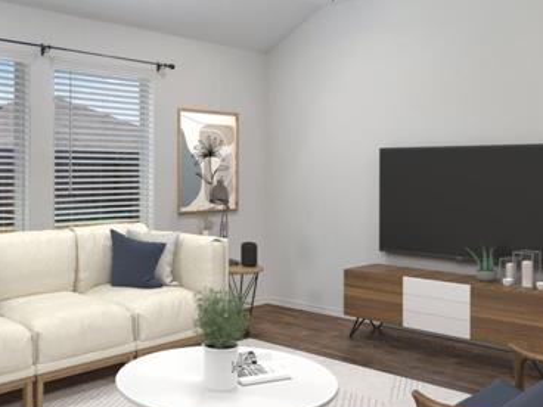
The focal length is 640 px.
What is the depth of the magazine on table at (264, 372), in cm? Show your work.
Edge pixels: (235, 373), (289, 373)
Actual size ≈ 24.8 cm
Apparent size = 289 − 235 = 54 px
Distance = focal length × actual size ÷ apparent size = 640 × 24.8 ÷ 54 = 293.9 cm
